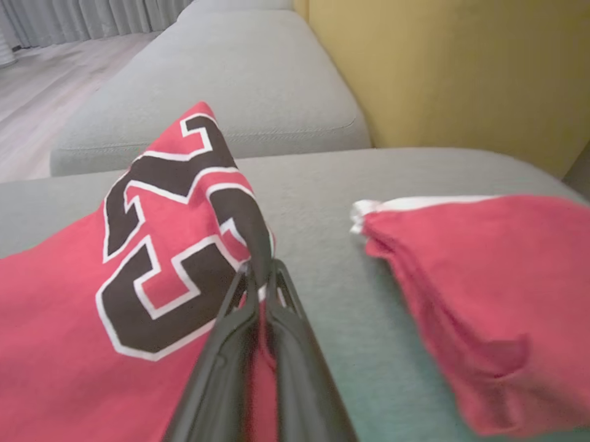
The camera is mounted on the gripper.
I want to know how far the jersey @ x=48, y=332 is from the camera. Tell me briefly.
The jersey @ x=48, y=332 has a depth from the camera of 10.6 cm.
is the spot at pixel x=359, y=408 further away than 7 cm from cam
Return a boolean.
true
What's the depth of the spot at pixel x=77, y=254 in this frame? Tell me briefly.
The spot at pixel x=77, y=254 appears at a camera distance of 12.5 cm.
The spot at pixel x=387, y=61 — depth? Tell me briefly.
In camera coordinates, the spot at pixel x=387, y=61 has a depth of 53.4 cm.
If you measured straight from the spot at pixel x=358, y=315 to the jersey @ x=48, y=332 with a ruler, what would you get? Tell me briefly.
The jersey @ x=48, y=332 lies at a distance from the spot at pixel x=358, y=315 of about 15.5 cm.
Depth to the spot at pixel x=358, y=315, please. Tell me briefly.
Looking through the camera, the spot at pixel x=358, y=315 is about 18.0 cm away.
